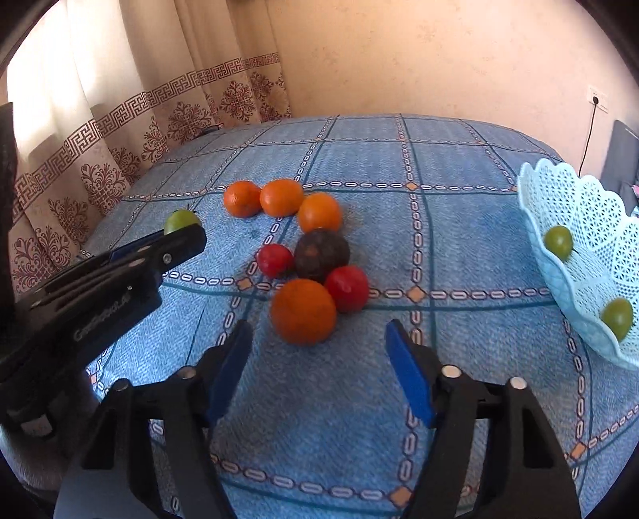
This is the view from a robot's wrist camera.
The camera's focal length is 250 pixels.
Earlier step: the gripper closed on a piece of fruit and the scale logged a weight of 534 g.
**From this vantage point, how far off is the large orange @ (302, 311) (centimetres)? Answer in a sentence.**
Measured from the camera, the large orange @ (302, 311) is 12.8 cm away.

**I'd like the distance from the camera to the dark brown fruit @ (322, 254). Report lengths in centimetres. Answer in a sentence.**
The z-distance from the camera to the dark brown fruit @ (322, 254) is 16.2 cm.

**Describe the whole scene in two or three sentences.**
Several orange, red and dark round fruits sit in a cluster on a blue denim-look cloth patterned with chain-like lines. A pale blue perforated basket on the right holds green fruits, and another green fruit is partly hidden behind a black gripper part on the left. Patterned curtains hang in front of a plain beige wall in the background.

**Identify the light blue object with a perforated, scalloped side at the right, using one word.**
Basket

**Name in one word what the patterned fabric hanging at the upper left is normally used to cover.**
Window

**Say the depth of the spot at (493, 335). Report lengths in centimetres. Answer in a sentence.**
The distance between the lens and the spot at (493, 335) is 12.1 cm.

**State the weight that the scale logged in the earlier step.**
534 g

